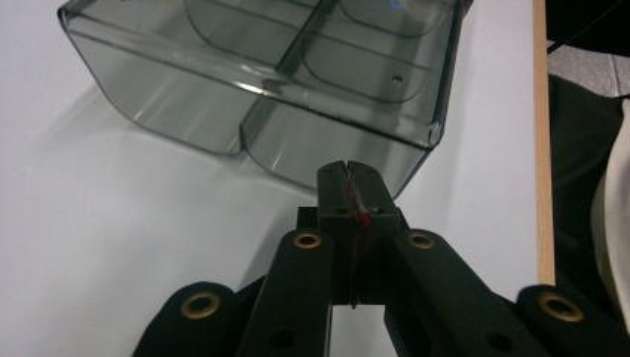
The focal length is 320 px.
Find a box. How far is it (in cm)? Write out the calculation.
Location: (184, 112)
Endpoints: (107, 98), (447, 98)
Apparent size = 447 − 107 = 340 px
True size ≈ 12.6 cm
Distance from the camera = focal length × true size / apparent size = 320 × 12.6 / 340 = 11.9 cm
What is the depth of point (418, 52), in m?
0.183
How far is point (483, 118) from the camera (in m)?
0.168
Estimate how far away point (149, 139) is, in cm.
13.8
